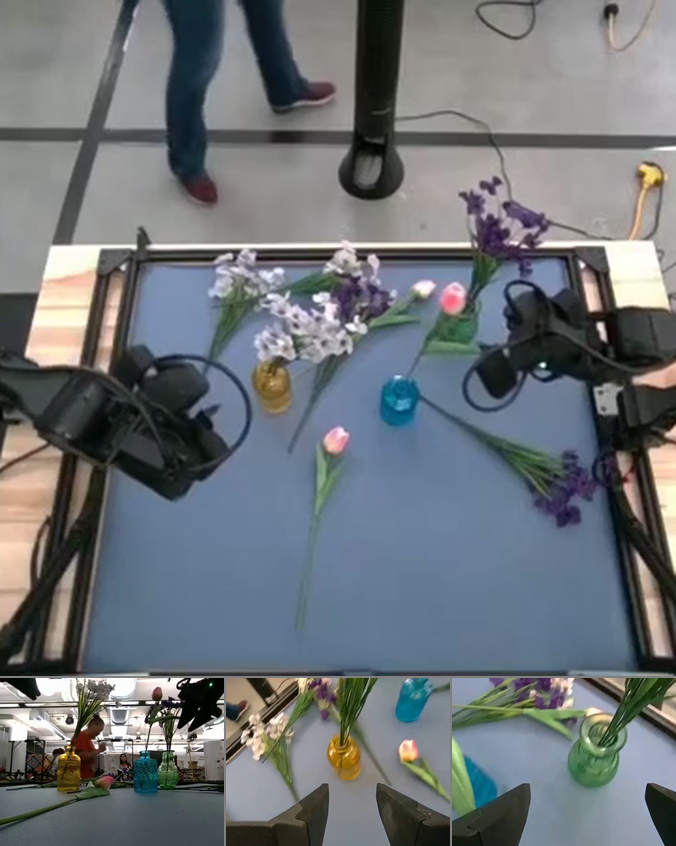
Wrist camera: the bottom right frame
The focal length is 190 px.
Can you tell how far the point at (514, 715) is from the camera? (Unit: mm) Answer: 350 millimetres
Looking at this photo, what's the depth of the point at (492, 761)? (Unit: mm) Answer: 319 millimetres
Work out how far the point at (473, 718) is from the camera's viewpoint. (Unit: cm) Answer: 34.6 centimetres
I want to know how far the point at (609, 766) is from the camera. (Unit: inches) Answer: 9.1 inches
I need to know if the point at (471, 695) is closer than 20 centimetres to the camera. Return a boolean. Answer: false
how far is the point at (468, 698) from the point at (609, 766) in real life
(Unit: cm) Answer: 30.9 centimetres
